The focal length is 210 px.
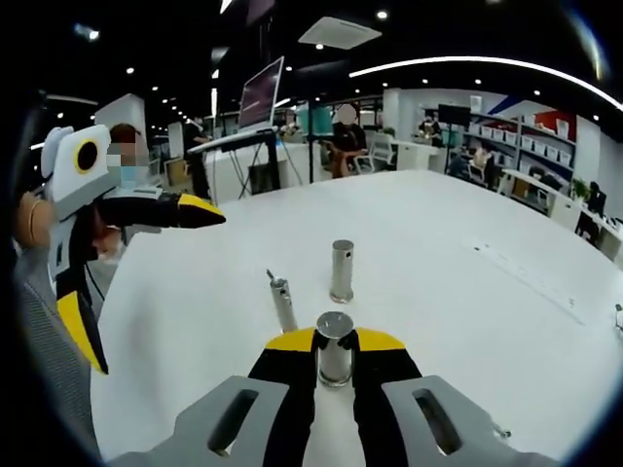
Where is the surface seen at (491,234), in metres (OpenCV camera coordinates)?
(0.343, -0.006, 0.323)

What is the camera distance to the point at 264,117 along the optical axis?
0.530 meters

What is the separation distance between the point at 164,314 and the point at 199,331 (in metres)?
0.061

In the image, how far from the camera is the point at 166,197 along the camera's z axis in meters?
0.141

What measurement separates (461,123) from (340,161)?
2.557 m

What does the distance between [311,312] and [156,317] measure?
0.187 metres

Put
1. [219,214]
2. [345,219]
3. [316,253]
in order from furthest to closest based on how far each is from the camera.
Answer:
[345,219]
[316,253]
[219,214]

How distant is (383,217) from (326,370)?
318mm

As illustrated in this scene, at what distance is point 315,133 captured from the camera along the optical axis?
5.298 feet

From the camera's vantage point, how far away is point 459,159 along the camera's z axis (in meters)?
3.272

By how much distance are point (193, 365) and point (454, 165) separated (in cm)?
441.7

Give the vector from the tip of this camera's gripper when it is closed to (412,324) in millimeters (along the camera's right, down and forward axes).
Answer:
(81, 22, 48)

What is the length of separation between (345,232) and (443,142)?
3.948 meters

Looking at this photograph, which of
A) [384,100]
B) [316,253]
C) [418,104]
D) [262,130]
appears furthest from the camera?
[384,100]

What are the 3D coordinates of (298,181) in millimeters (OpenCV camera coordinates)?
(-262, -562, 1997)

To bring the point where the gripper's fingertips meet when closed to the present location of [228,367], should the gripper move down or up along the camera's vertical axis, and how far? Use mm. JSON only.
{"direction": "down", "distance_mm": 48}

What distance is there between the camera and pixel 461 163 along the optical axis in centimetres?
322.2

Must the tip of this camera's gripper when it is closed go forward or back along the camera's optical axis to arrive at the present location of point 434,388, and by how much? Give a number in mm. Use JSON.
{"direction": "back", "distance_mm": 80}

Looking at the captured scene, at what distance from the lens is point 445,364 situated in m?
0.130

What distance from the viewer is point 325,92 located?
148.6 centimetres

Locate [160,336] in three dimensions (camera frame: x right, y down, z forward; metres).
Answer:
(-0.174, 0.104, 0.146)

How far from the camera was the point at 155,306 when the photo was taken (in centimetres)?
17.9

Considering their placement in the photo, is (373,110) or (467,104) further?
(373,110)

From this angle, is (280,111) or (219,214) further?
(280,111)

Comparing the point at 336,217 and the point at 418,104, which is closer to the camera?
the point at 336,217

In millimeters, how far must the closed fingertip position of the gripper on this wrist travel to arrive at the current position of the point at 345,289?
76

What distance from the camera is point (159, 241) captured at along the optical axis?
1.042 ft
